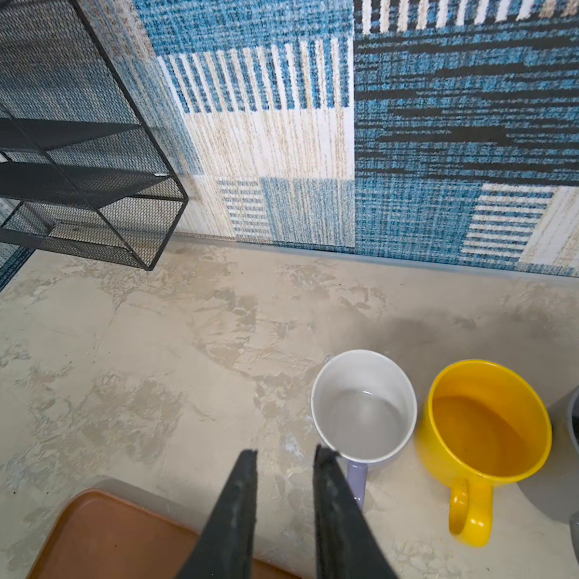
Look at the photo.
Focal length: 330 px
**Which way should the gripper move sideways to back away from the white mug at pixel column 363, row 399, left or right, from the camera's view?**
left

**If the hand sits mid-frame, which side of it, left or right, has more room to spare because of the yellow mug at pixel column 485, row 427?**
left

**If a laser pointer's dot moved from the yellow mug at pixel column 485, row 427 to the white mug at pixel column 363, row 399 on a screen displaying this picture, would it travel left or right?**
left

